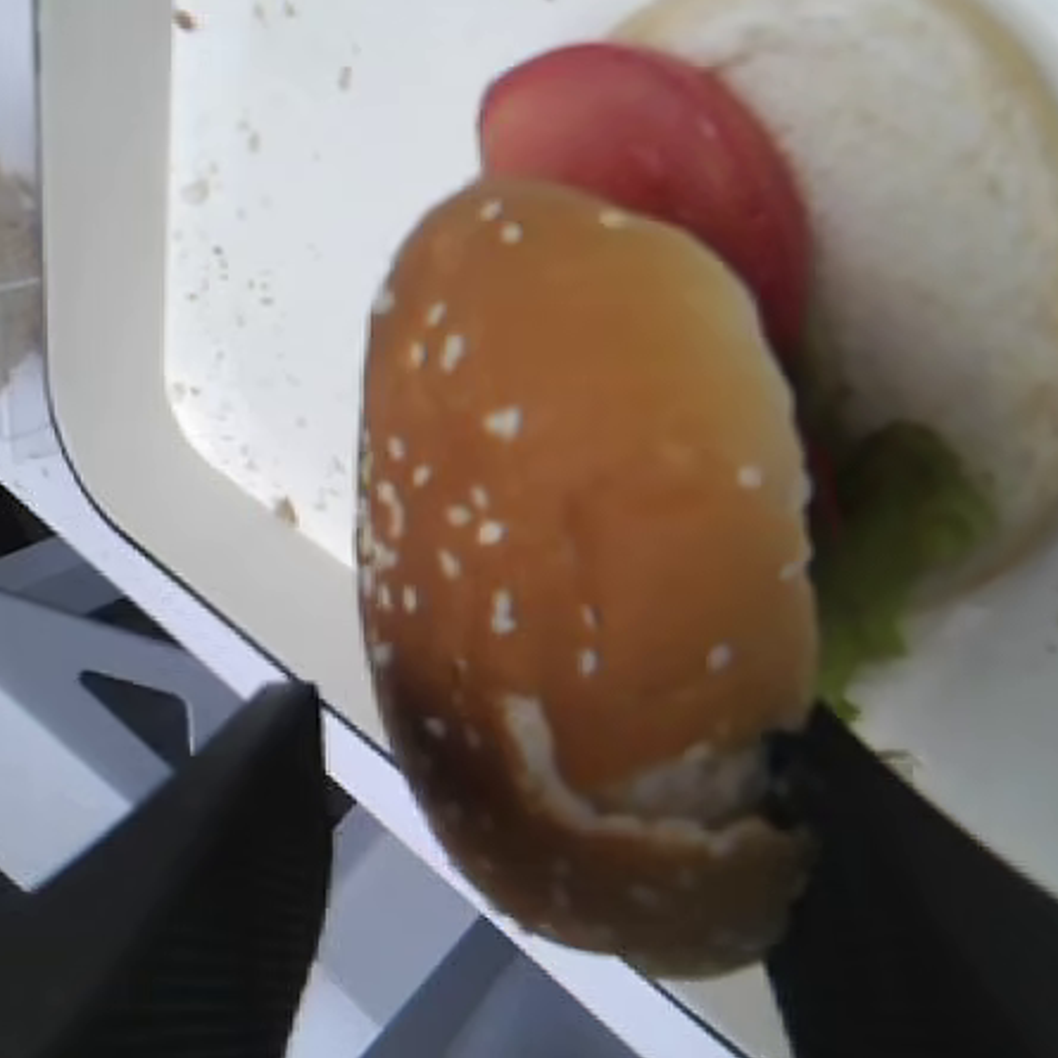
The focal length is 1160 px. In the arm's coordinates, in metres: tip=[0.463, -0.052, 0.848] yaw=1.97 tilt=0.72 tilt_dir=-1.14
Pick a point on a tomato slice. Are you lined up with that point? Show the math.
Tomato slice: pixel (635, 127)
Spot straight below the gripper: (537, 775)
Gap right in the image ≈ -0.024 m (as if seen from straight overhead; perspective puts the point's pixel right of the landing spot)
Gap up in the image ≈ 0.059 m
Image right, in the arm's axes = (cos(yaw), sin(yaw)) = (cos(1.97), sin(1.97)) = (-0.389, 0.921)
Image up, in the arm's axes = (-sin(yaw), cos(yaw)) = (-0.921, -0.389)
Move = gap right · image right + gap up · image up = -0.024 · (-0.389, 0.921) + 0.059 · (-0.921, -0.389) = (-0.045, -0.045) m
New position = tip + move = (0.463, -0.052) + (-0.045, -0.045) = (0.418, -0.097) m
Length of the move = √((-0.045)² + (-0.045)²) = 0.064 m
Lined up (within 0.02 m)? 0.064 ≥ 0.02, so no
